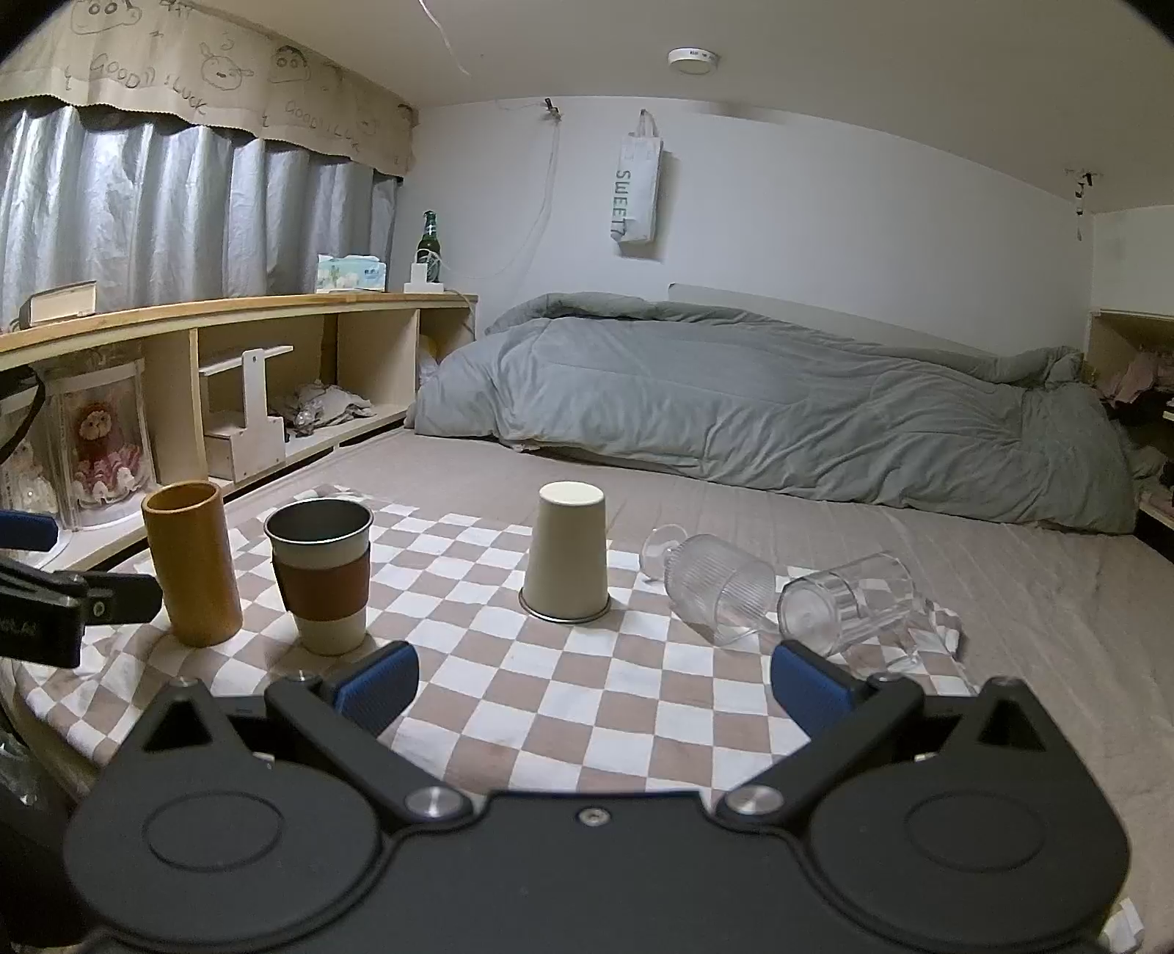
[request] Is the cream cup at (569, 551) more than 130 mm in width?
[reply] No
[request] Would you say the checkered cloth at (624, 705) or the cream cup at (569, 551) is farther from the camera?
[reply] The cream cup
[request] What's the distance between the cream cup at (569, 551) and the checkered cloth at (624, 705)? Measure in millimeters. A rough figure will do.
[reply] Roughly 139 mm
